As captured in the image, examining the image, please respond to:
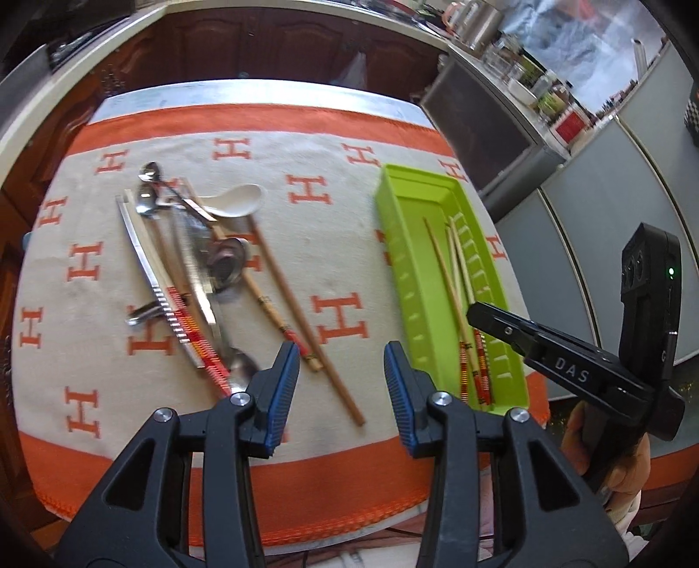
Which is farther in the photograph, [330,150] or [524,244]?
[524,244]

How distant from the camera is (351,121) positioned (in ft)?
1.243

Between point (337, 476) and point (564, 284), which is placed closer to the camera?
point (337, 476)

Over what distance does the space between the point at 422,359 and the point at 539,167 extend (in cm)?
70.0

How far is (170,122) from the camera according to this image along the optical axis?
279mm

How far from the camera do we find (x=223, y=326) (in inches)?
8.01

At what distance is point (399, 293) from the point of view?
0.867ft

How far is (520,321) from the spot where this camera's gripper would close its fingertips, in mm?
112

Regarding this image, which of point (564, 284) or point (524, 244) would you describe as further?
point (524, 244)

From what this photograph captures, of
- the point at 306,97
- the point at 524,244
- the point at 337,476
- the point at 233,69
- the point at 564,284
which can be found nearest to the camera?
the point at 337,476

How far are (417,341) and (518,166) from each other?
673mm

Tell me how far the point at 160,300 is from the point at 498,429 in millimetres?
235

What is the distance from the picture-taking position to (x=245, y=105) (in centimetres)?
33.1

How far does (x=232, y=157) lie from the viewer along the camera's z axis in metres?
0.282

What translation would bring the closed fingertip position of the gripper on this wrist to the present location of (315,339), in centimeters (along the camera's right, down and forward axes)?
(-2.3, 2.0, 9.3)

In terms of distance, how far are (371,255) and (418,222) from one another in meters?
0.088

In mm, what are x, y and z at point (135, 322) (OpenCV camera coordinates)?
(-179, 42, 179)

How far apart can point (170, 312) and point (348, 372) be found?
159 mm

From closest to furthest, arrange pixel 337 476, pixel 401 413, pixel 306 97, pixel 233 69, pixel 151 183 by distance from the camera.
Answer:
pixel 401 413 → pixel 337 476 → pixel 151 183 → pixel 306 97 → pixel 233 69

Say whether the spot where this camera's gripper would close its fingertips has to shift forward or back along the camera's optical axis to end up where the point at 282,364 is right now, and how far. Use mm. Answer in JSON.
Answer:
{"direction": "back", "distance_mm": 29}

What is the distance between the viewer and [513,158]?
0.611m

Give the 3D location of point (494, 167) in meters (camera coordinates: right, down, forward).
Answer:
(0.465, -0.328, 0.684)

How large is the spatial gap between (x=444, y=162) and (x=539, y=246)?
40.5cm

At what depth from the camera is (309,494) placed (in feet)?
0.541

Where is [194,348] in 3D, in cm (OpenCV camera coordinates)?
(-11.3, 5.7, 17.7)

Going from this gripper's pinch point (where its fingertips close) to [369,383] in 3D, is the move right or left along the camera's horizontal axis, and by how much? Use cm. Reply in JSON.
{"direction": "right", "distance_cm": 2.4}

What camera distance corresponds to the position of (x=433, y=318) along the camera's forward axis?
26.7 cm
